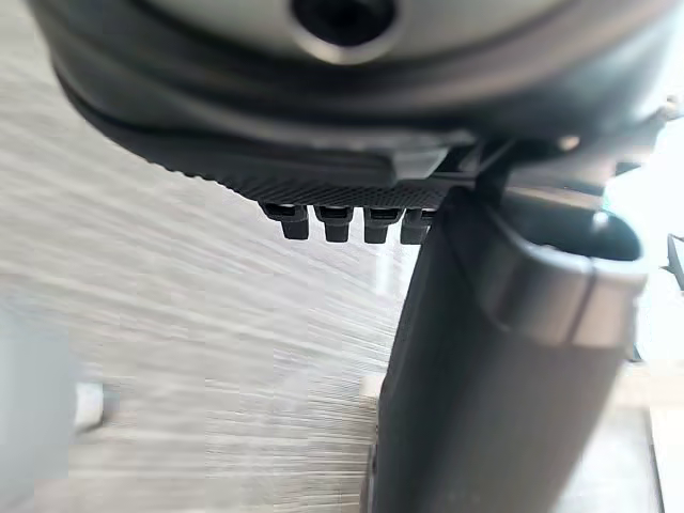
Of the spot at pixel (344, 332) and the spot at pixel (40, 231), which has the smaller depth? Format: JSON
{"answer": "spot at pixel (40, 231)"}
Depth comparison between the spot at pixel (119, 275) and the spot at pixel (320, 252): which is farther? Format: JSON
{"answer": "spot at pixel (320, 252)"}
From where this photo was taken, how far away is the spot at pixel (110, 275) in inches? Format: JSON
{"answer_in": 20.7}
